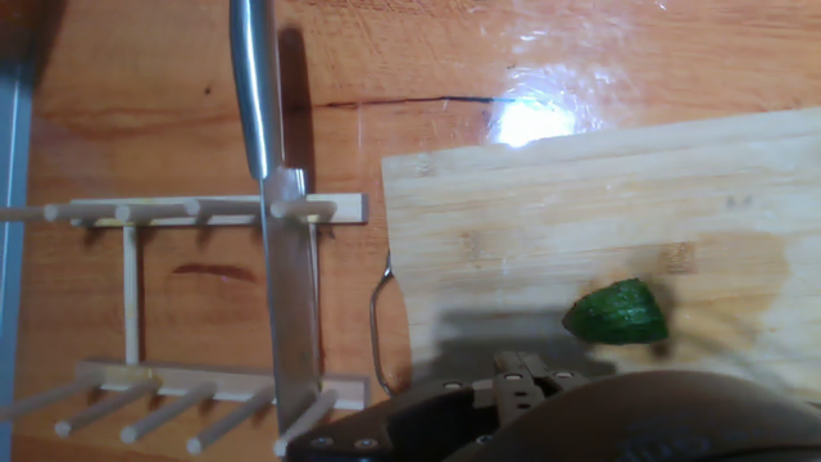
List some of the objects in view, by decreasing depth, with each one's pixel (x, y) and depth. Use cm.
- wooden cutting board: [490, 247], 37.2 cm
- metal knife: [289, 244], 34.1 cm
- green cucumber piece: [626, 312], 32.8 cm

